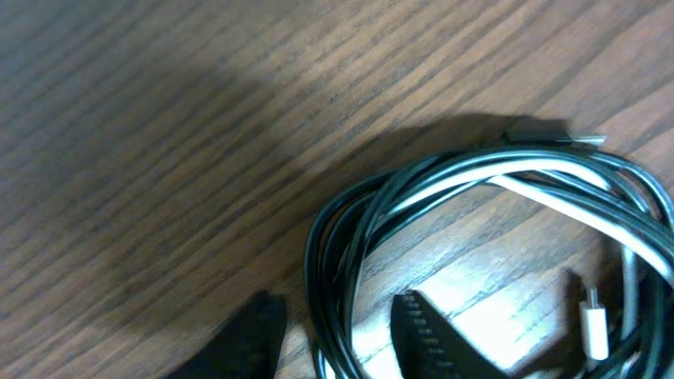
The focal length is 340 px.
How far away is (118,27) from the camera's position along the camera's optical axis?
0.370 ft

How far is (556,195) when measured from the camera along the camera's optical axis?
107mm

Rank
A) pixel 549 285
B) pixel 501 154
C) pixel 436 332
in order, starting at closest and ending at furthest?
1. pixel 436 332
2. pixel 501 154
3. pixel 549 285

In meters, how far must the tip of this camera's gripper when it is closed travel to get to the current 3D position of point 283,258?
0.031

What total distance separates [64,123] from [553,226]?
0.568ft

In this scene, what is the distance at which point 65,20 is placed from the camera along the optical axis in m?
0.112

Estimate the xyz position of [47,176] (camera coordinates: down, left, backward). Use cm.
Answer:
(-0.5, 9.7, -11.3)

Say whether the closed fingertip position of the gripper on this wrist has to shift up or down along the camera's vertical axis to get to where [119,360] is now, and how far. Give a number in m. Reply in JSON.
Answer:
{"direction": "down", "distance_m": 0.024}

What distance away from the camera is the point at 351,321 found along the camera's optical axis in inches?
4.34

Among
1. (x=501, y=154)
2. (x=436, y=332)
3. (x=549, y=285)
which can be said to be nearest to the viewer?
(x=436, y=332)

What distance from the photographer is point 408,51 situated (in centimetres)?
11.9

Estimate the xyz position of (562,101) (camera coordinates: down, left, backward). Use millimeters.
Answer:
(-32, -81, -123)

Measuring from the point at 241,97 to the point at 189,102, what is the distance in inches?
0.70

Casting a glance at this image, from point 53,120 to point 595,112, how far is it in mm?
189

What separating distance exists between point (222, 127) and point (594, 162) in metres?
0.120

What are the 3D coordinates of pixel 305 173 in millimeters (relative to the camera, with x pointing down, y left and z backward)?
(-6, 11, -118)

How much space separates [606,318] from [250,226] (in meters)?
0.134

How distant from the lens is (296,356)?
11.9 centimetres

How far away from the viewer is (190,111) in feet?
0.377

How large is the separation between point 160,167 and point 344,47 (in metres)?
0.075

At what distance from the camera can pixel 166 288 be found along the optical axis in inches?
4.56

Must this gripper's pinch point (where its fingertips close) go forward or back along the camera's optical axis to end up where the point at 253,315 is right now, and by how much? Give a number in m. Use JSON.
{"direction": "back", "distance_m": 0.019}

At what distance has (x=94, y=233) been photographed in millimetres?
114

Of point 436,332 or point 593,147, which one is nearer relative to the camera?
point 436,332

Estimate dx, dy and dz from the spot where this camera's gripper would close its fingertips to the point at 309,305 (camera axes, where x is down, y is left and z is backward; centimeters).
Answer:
(0.5, 0.9, -1.8)
